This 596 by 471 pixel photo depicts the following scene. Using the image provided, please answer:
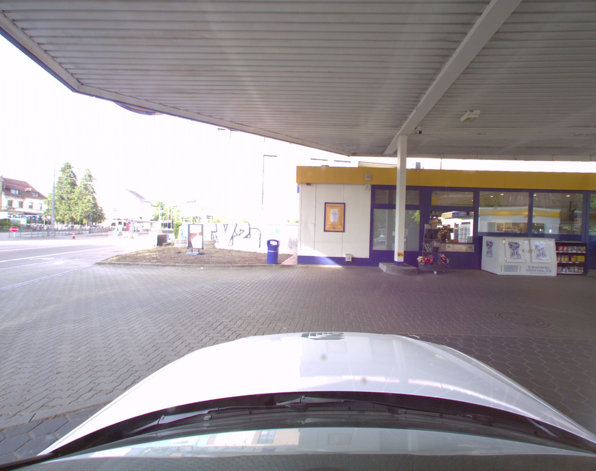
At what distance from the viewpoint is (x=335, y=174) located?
917 cm

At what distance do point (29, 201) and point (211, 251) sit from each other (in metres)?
87.3

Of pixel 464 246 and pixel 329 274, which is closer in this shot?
pixel 329 274

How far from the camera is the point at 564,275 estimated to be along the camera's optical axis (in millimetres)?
7592

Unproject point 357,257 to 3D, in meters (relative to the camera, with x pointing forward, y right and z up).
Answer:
(9.20, 2.19, -0.79)

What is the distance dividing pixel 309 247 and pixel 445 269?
4.80 metres

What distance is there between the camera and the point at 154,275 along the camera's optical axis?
887 cm

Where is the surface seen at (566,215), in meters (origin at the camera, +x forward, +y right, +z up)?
(12.35, 14.09, 1.03)

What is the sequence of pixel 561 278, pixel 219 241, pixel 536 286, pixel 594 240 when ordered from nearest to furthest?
pixel 536 286 → pixel 561 278 → pixel 594 240 → pixel 219 241

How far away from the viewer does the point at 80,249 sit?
20.0 metres

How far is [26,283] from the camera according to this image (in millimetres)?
8340

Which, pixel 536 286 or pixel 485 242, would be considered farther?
pixel 485 242

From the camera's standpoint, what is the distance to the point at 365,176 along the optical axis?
895 centimetres

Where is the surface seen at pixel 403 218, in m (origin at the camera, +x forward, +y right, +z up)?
(9.07, 3.88, 0.61)

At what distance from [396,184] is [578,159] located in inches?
325

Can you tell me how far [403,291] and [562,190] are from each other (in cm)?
775

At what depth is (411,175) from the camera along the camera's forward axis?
8.85m

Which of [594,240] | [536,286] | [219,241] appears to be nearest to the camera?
[536,286]

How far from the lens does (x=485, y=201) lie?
38.7 feet

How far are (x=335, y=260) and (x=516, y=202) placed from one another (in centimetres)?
996

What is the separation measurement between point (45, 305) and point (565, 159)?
17.3 meters

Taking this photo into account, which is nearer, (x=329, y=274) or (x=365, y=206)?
(x=329, y=274)

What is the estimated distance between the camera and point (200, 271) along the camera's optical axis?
9327 mm
